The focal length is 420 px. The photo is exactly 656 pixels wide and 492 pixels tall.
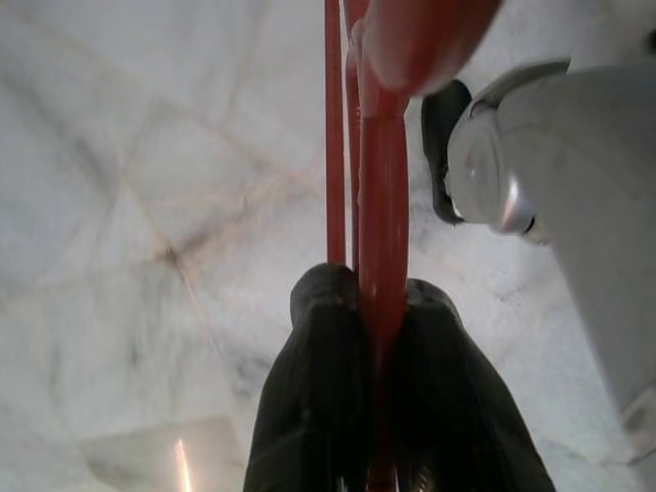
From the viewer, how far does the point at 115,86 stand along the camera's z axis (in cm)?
63.2

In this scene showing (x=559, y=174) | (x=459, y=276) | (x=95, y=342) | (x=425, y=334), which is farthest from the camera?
(x=95, y=342)

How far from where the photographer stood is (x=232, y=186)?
0.658m

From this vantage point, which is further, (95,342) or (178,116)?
(95,342)

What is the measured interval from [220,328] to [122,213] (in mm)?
256

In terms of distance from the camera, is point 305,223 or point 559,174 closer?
point 559,174

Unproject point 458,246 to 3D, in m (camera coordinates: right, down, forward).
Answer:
(0.200, 0.000, 0.641)

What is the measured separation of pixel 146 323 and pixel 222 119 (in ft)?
1.288

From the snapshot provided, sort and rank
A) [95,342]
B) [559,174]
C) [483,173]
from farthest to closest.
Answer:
[95,342]
[483,173]
[559,174]

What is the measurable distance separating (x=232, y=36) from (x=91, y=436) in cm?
81.5

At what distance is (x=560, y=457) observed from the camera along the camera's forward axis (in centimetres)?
71.4

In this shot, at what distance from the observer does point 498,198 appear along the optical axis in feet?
0.842

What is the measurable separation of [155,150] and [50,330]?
0.434m

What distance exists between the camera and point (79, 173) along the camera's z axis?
69.2 cm

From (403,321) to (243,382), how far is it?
74.4 centimetres

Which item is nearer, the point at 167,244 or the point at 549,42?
the point at 549,42

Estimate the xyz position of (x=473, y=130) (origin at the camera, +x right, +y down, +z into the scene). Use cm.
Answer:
(9.9, -8.0, 28.5)

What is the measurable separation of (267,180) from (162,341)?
0.362 metres

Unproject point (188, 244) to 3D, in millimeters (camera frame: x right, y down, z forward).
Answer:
(-236, -4, 701)

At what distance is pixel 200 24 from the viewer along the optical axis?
58.6 cm

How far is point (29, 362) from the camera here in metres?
0.833

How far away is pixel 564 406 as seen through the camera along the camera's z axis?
27.08 inches

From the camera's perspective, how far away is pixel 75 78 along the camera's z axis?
63.7 cm
